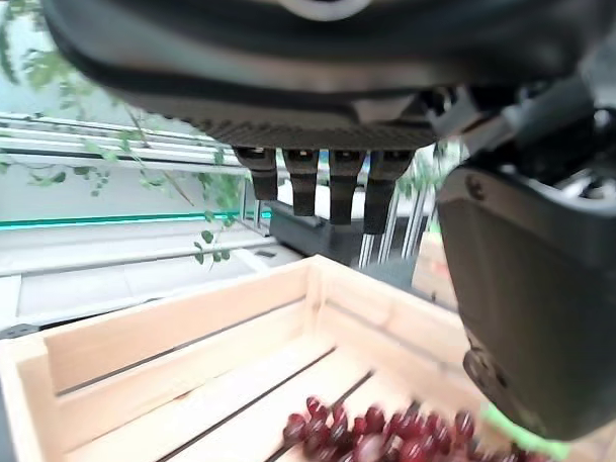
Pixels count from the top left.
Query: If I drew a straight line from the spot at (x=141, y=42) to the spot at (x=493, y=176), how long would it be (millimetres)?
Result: That's roughly 63 mm.
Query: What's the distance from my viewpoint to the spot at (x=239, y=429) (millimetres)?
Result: Approximately 276 mm.
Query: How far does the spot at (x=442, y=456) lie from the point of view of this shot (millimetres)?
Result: Maybe 240 mm.
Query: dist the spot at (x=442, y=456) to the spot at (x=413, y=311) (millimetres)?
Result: My estimate is 148 mm.
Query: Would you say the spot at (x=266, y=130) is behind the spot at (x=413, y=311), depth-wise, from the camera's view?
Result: no
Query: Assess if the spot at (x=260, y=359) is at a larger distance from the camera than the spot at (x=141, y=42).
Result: yes
